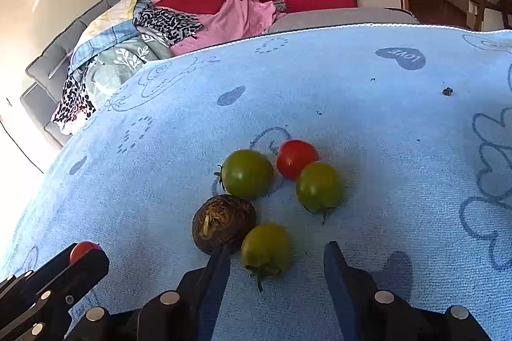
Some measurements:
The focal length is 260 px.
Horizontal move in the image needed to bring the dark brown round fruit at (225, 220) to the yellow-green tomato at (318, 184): right.
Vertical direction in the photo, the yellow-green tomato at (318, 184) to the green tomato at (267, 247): down.
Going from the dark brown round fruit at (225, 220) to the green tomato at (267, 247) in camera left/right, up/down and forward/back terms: 2.5 cm to the right, 1.1 cm down and 1.9 cm back.
